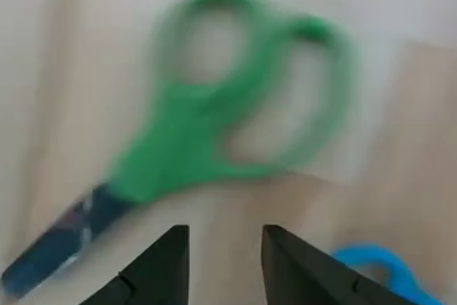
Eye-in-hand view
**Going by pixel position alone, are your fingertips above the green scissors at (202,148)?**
no

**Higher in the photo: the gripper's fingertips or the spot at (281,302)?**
the gripper's fingertips

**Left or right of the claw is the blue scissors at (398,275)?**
right

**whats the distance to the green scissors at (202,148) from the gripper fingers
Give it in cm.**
2.8

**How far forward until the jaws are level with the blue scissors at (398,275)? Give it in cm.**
0.9

